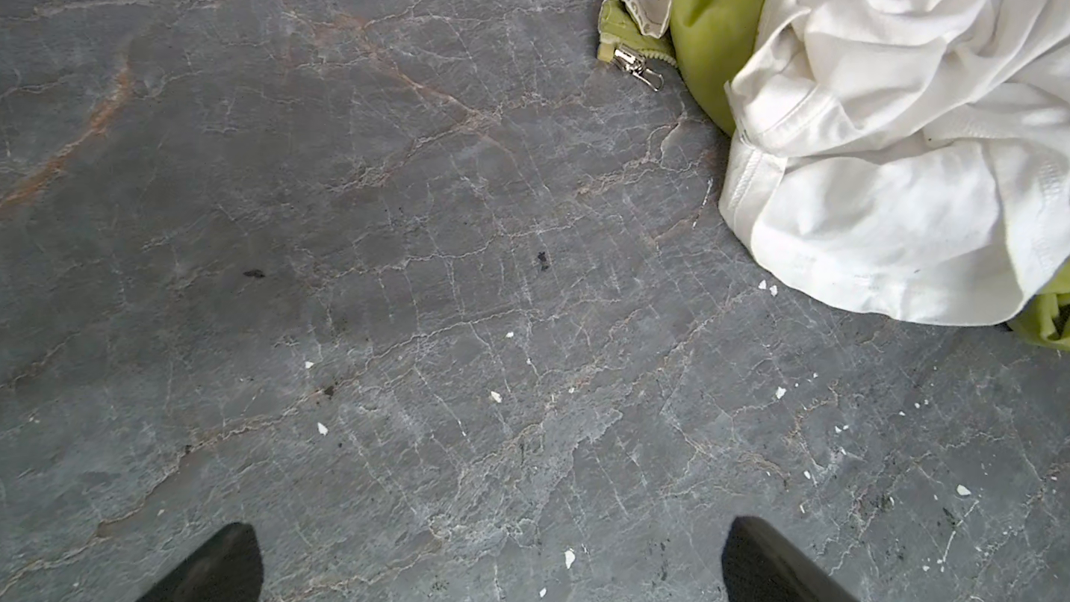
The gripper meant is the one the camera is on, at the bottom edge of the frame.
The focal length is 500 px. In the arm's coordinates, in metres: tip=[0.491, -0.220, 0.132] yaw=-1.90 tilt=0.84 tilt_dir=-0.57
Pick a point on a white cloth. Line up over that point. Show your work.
White cloth: pixel (971, 91)
Spot straight below the gripper: (417, 511)
Error right in the picture ≈ 0.256 m
Error up in the picture ≈ 0.175 m
Picture right, in the arm's axes = (cos(yaw), sin(yaw)) = (cos(-1.90), sin(-1.90)) = (-0.323, -0.946)
Picture up, in the arm's axes = (-sin(yaw), cos(yaw)) = (0.946, -0.323)
Move = error right * picture right + error up * picture up = 0.256 * (-0.323, -0.946) + 0.175 * (0.946, -0.323) = (0.083, -0.299) m
Target = tip + move = (0.491, -0.220) + (0.083, -0.299) = (0.574, -0.519) m
Distance to move = sqrt(0.083^2 + (-0.299)^2) = 0.310 m
Lined up to begin with (within 0.02 m)? 0.310 >= 0.02, so no
